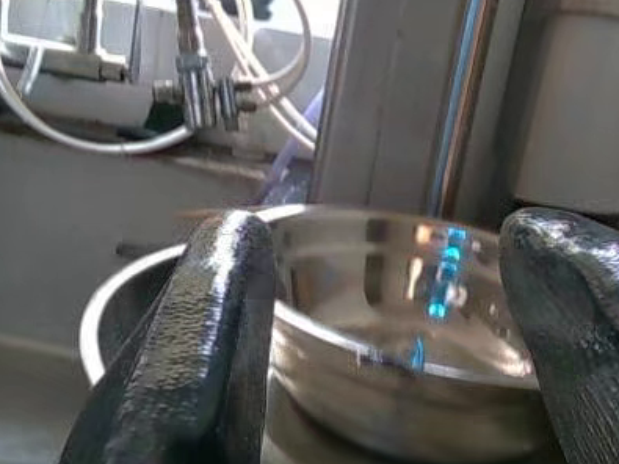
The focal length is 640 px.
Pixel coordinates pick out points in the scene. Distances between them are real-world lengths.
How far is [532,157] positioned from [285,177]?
0.203m

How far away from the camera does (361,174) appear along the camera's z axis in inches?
13.96

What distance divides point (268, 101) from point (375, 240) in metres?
0.240

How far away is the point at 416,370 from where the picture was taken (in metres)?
0.159

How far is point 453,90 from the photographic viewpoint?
32.2cm

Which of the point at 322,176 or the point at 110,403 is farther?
the point at 322,176

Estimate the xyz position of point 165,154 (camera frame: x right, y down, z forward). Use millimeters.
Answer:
(-133, -73, 573)

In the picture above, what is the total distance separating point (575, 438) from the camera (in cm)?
7.8

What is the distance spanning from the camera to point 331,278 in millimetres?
240

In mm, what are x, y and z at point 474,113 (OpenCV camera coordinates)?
(87, -63, 324)

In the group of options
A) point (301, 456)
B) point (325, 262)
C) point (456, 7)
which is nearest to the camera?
point (301, 456)

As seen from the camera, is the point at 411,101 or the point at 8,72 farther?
the point at 8,72

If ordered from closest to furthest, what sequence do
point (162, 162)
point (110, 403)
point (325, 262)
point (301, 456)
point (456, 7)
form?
point (110, 403)
point (301, 456)
point (325, 262)
point (456, 7)
point (162, 162)

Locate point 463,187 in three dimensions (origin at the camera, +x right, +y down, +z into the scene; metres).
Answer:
(0.083, -0.025, 0.335)

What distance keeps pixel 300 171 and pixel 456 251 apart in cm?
32.4

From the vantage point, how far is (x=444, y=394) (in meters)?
0.160

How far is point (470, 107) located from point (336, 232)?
126 millimetres

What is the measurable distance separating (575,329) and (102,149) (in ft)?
1.775

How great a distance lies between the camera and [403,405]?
0.554 ft

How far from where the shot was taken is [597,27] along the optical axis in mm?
418

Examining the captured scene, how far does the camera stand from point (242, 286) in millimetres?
74

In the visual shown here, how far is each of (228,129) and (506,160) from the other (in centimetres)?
20.3

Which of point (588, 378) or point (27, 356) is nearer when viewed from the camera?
point (588, 378)
